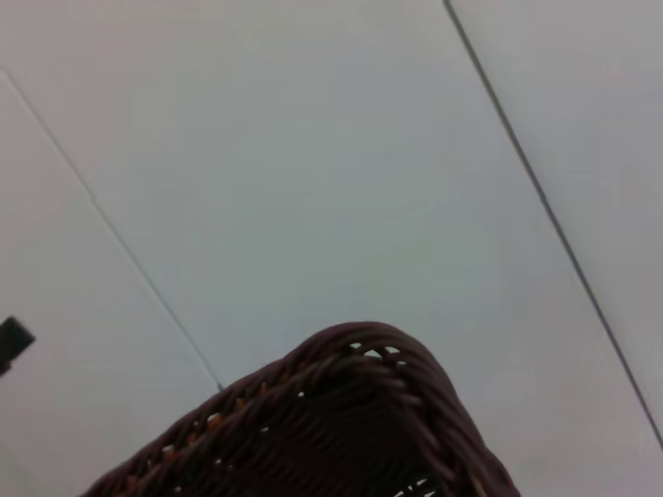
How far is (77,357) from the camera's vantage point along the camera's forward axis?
688 millimetres

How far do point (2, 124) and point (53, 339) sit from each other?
24.7cm

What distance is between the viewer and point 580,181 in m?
0.34

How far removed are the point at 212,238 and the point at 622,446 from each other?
325 mm

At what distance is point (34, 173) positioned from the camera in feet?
1.87

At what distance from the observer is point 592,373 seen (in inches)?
15.38

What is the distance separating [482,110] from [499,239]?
79 mm

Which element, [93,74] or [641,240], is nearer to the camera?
[641,240]

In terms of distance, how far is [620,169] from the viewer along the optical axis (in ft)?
1.07

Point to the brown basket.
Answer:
[342,425]

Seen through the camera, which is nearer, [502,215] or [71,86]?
[502,215]

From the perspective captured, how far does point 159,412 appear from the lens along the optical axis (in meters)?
0.67

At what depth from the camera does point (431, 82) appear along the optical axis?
349mm

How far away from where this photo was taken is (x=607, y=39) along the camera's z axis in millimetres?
301

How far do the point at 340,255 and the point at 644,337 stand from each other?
196mm

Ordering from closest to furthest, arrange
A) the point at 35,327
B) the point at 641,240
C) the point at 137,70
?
the point at 641,240 → the point at 137,70 → the point at 35,327

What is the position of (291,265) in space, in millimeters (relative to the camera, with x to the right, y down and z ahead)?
(-35, 12, 469)

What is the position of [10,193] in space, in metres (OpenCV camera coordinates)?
(-0.311, -0.054, 0.602)
